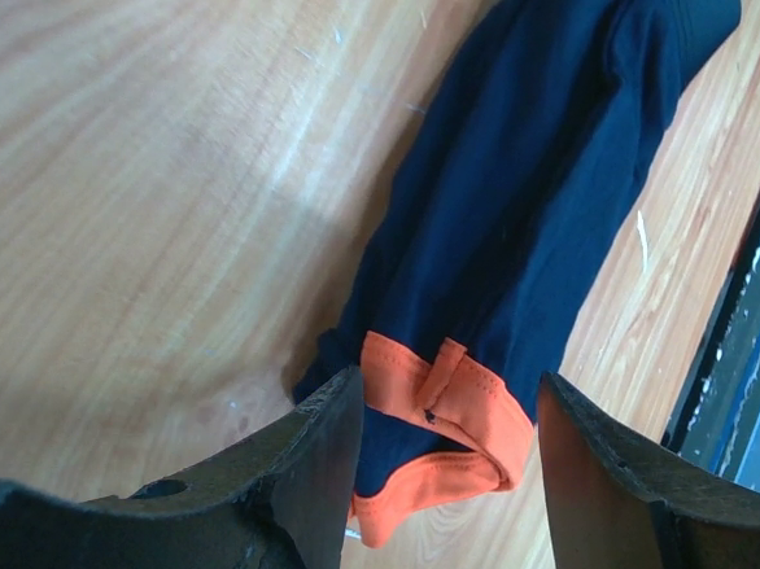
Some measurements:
TCP lateral offset to the underwear: right 0.021 meters
the underwear ahead of fingertips along the tool axis: 0.060 meters
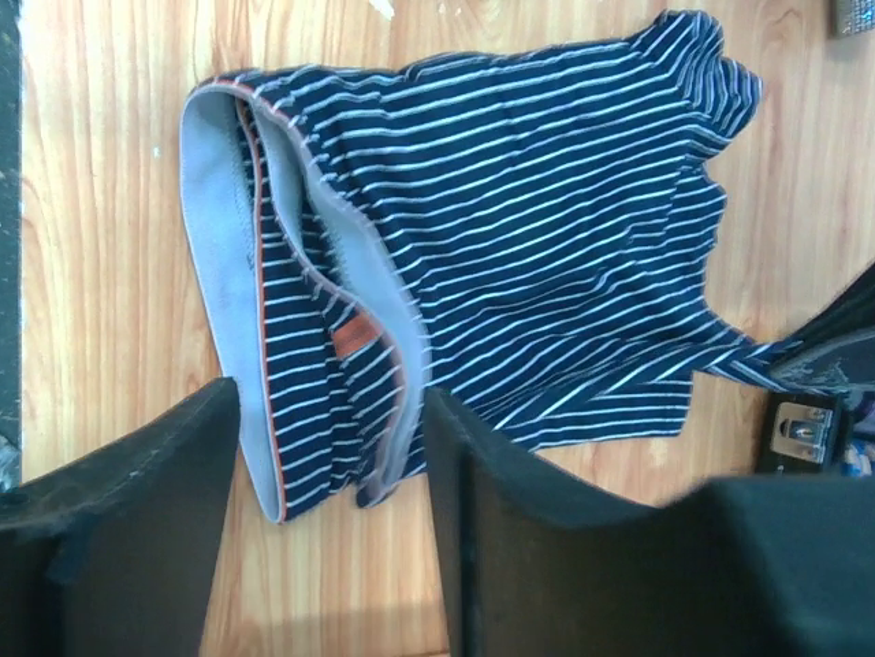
TCP lateral offset to the striped cloth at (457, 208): right 0.046 meters
the striped cloth ahead of fingertips along the tool axis: 0.096 meters
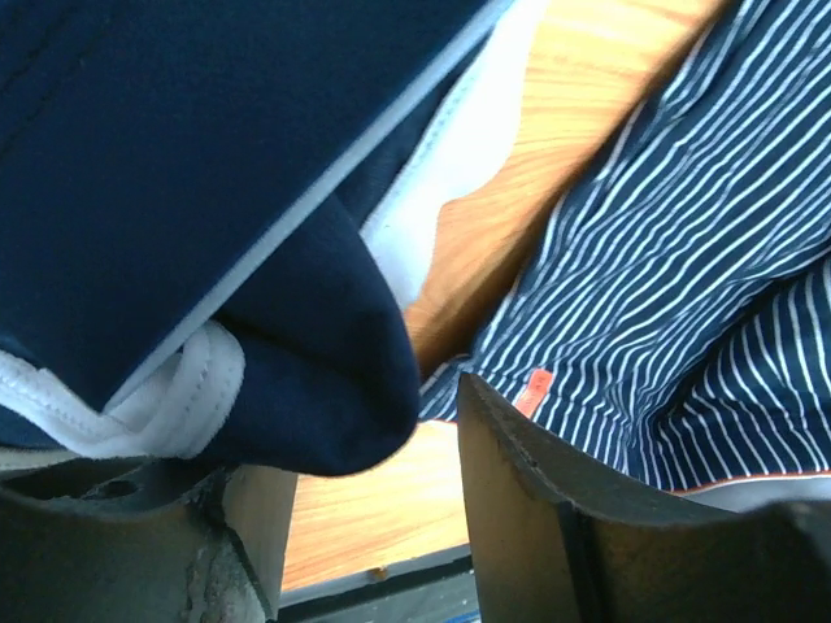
TCP lateral offset to the striped cloth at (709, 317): right 0.129 meters
the striped cloth ahead of fingertips along the tool axis: 0.058 meters
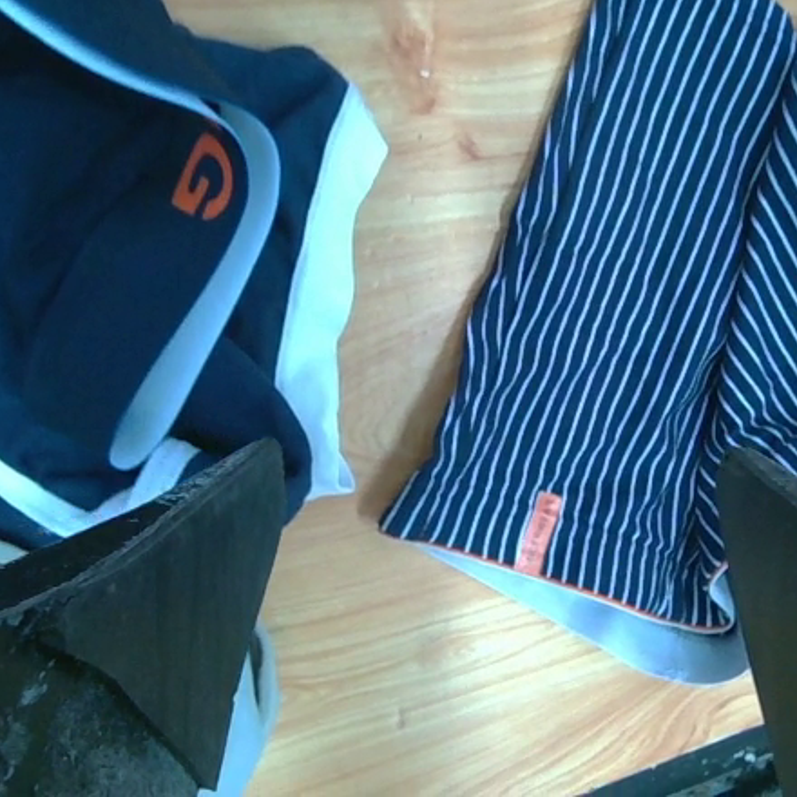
TCP lateral offset to the striped underwear: right 0.067 meters
the striped underwear ahead of fingertips along the tool axis: 0.111 meters
